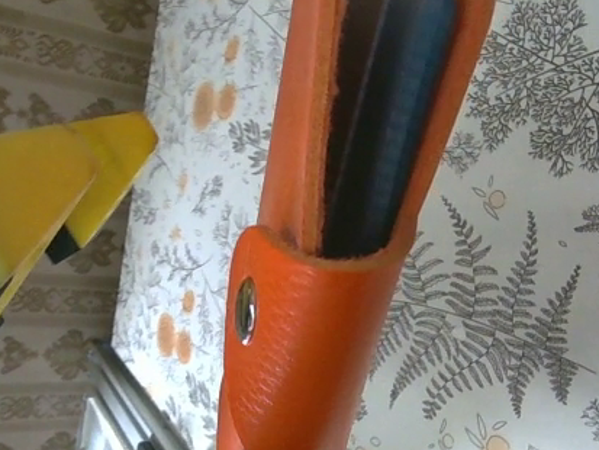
Please tell me whether the point at x=257, y=93 or the card holder @ x=331, y=328 is farther from the camera.
point at x=257, y=93
Please tell me whether the dark blue card @ x=406, y=97 or the point at x=238, y=201 is farther from the camera.
point at x=238, y=201
Please tell me whether the point at x=438, y=415 or the point at x=589, y=273 is farther from the camera.
point at x=438, y=415
Please tell me whether the point at x=170, y=137 or the point at x=508, y=291 is farther from the camera.
point at x=170, y=137
